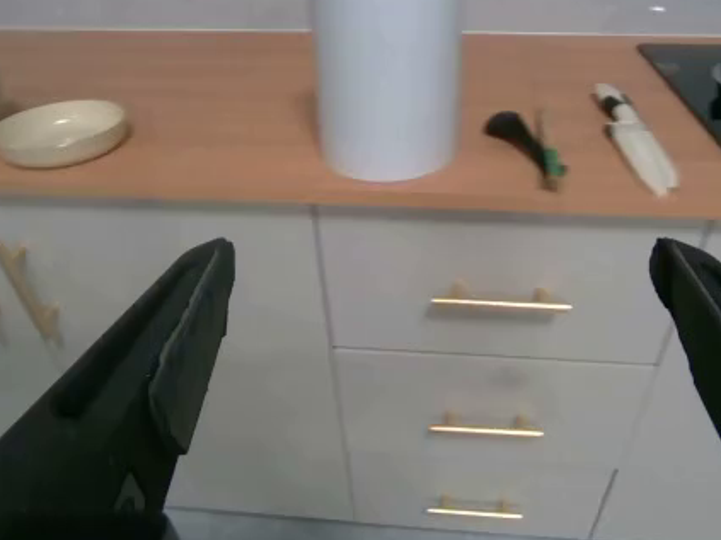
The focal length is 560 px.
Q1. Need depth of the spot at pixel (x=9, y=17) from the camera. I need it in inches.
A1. 38.4 in.

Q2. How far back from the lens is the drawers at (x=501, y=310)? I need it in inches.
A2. 21.3 in.

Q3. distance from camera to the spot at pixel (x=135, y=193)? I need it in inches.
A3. 20.0 in.

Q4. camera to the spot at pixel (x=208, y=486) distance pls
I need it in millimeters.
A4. 845 mm.

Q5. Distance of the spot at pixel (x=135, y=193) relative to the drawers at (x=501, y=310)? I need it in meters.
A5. 0.357 m.

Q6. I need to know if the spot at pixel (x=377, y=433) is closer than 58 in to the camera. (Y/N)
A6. Y.

